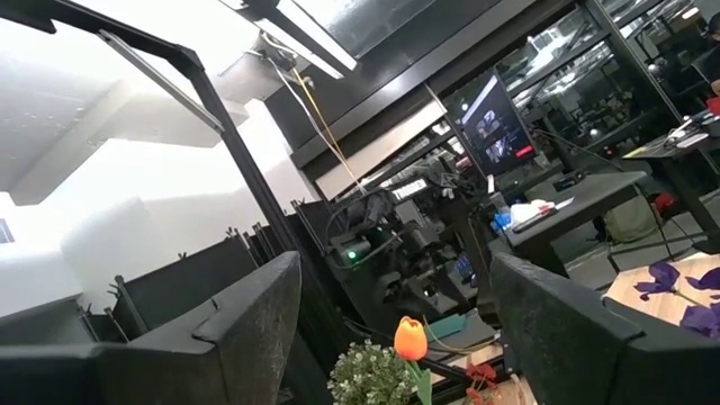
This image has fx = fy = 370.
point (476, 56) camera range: 339 cm
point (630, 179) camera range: 110 cm
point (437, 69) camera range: 339 cm
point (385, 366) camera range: 72 cm
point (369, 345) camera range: 77 cm
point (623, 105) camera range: 331 cm
